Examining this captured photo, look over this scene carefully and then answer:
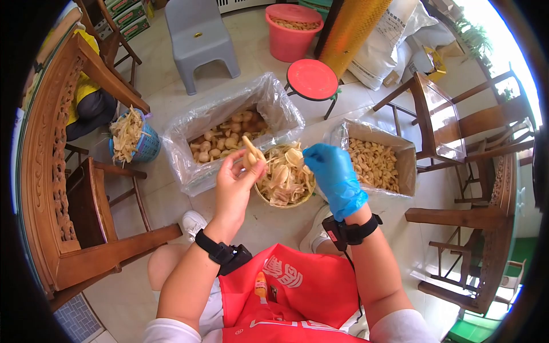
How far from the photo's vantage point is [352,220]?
0.249 meters

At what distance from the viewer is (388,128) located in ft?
2.833

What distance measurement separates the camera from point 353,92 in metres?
0.908

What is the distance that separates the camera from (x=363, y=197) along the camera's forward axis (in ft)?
0.829

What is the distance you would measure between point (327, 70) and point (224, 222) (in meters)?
0.724

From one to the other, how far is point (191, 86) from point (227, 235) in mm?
806

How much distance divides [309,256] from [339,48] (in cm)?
81.1

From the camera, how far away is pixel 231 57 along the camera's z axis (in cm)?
70.8

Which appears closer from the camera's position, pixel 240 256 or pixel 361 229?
pixel 361 229

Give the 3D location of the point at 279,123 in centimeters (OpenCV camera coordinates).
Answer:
(0.2, -16.4, 59.9)

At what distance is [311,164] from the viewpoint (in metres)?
0.318

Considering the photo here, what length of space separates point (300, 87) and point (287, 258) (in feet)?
2.032

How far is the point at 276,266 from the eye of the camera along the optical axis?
488 millimetres

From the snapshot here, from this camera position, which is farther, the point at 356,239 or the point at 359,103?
the point at 359,103

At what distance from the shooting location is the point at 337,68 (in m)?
0.742

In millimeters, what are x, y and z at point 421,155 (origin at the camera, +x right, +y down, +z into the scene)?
(598, -63, 554)

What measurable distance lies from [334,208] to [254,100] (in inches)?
19.51

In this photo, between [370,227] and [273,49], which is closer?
[370,227]

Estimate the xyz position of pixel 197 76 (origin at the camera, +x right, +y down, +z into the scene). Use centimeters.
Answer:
(-47.8, -55.7, 84.9)

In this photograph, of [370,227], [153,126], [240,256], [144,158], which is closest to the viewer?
[370,227]

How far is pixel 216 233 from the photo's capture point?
250mm

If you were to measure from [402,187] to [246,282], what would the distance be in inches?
27.18

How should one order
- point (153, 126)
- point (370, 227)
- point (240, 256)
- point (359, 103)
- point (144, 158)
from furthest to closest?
point (359, 103) → point (153, 126) → point (144, 158) → point (240, 256) → point (370, 227)
